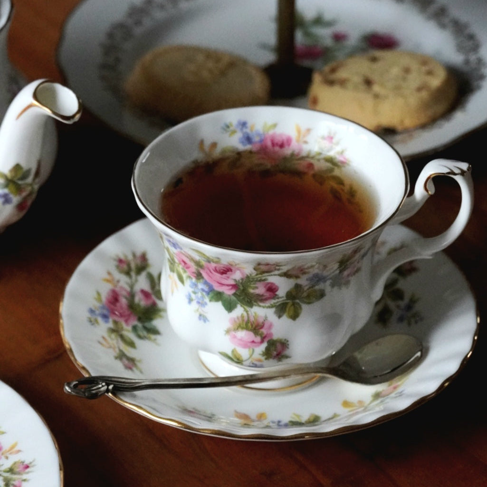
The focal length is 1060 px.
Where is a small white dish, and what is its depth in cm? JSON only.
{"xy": [250, 409], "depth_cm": 34.9}
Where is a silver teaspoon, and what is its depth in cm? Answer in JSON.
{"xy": [349, 370], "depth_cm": 35.7}
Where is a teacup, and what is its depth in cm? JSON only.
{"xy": [285, 281], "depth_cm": 33.4}
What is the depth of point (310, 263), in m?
0.33
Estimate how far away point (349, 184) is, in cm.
36.8
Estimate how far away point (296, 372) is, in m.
0.35
